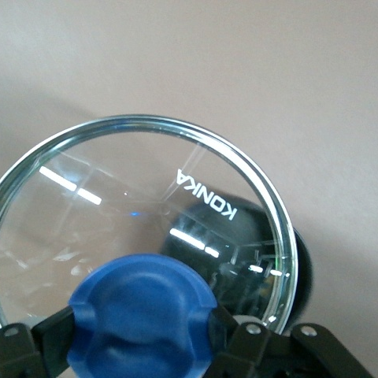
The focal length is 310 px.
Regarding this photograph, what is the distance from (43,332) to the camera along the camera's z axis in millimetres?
105

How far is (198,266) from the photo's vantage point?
10.16 inches

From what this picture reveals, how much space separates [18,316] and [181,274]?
0.706 feet

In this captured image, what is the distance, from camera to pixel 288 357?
0.099m

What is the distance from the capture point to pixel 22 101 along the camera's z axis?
0.366 m

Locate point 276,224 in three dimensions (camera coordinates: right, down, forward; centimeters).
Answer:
(5.2, 2.1, 18.4)

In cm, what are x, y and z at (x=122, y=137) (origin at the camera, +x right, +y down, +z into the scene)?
(-8.0, -6.1, 36.3)

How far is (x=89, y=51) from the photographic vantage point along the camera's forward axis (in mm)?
362

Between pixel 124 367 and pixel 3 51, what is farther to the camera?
pixel 3 51

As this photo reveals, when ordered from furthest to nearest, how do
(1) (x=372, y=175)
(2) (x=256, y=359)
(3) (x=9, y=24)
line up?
(1) (x=372, y=175) → (3) (x=9, y=24) → (2) (x=256, y=359)

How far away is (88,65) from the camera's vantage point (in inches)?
14.32

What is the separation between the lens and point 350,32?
0.373 metres

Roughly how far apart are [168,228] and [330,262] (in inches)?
10.23

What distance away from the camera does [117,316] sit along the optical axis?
5.03 inches

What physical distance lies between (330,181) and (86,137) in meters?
0.311

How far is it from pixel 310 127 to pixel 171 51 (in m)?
0.194

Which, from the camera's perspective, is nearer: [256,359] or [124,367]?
[256,359]
